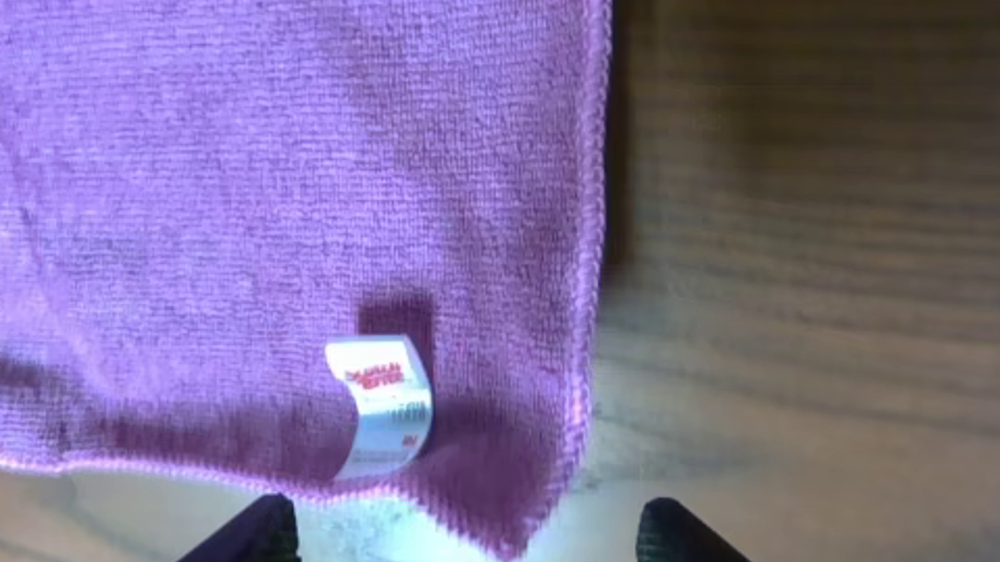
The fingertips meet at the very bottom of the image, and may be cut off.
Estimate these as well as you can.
fingertips to the white tag near (373,361):
2.6 inches
the lilac cloth near (192,150) lateral displacement from the gripper axis:
2.4 inches left
camera depth of the lilac cloth near (192,150):
5.9 inches
